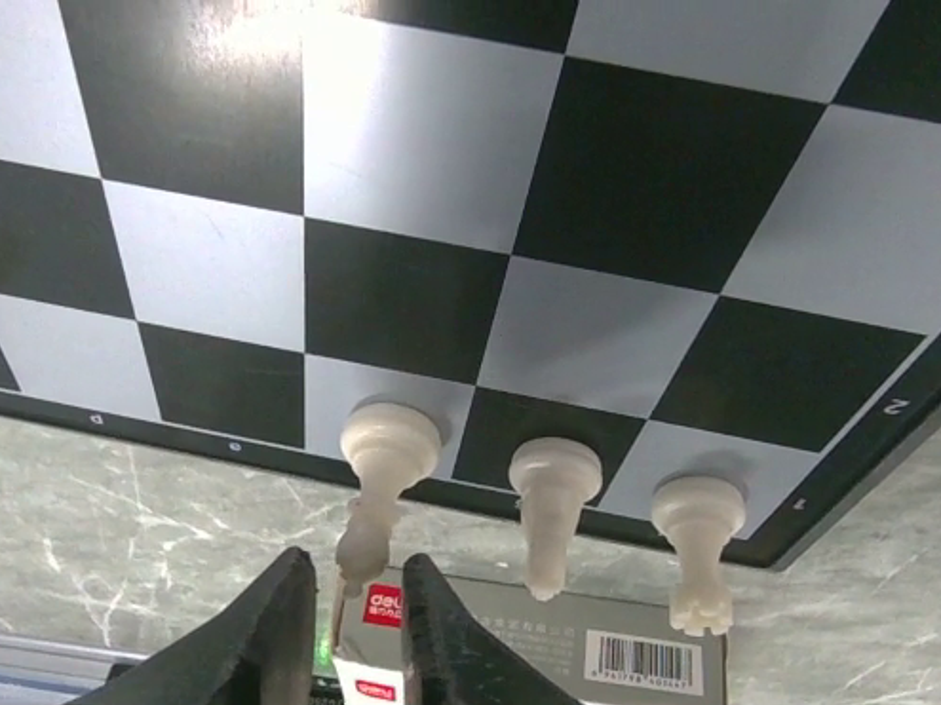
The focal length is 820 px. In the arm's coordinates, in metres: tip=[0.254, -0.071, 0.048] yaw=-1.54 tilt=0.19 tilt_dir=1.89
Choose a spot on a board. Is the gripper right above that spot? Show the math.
Board: pixel (675, 232)
Spot straight below the gripper: (374, 490)
Gap right in the picture ≈ 0.041 m
Gap up in the picture ≈ 0.058 m
Picture right, in the arm's axes = (cos(yaw), sin(yaw)) = (cos(-1.54), sin(-1.54)) = (0.031, -1.000)
Picture up, in the arm's axes = (-sin(yaw), cos(yaw)) = (1.000, 0.031)
Move = gap right * picture right + gap up * picture up = 0.041 * (0.031, -1.000) + 0.058 * (1.000, 0.031) = (0.059, -0.039) m
New position = tip + move = (0.254, -0.071) + (0.059, -0.039) = (0.313, -0.110) m
Distance to move = sqrt(0.059^2 + (-0.039)^2) = 0.071 m
Lined up (within 0.02 m)? 0.071 >= 0.02, so no
